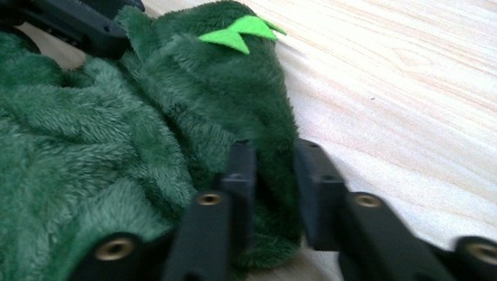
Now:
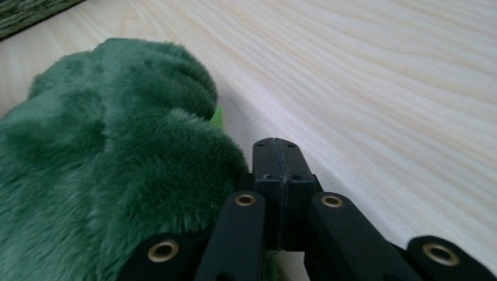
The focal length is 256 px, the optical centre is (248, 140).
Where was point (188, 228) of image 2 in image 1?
on the gripper
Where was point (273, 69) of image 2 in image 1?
hidden
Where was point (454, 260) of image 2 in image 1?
on the gripper
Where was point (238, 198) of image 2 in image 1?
on the gripper
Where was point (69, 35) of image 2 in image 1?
out of view
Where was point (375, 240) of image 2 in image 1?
on the gripper
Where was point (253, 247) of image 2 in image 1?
on the gripper
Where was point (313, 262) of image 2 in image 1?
on the gripper
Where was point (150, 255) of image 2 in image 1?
on the gripper
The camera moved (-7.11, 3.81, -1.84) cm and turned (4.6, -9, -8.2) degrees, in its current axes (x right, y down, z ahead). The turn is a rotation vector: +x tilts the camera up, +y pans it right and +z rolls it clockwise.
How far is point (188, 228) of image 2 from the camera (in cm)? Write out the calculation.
Same point in image 1: it moves with the camera, so can't triangulate
Estimated depth ≈ 7.0 cm
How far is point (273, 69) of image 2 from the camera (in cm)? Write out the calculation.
Same point in image 1: hidden, so can't triangulate
Estimated depth ≈ 17.1 cm
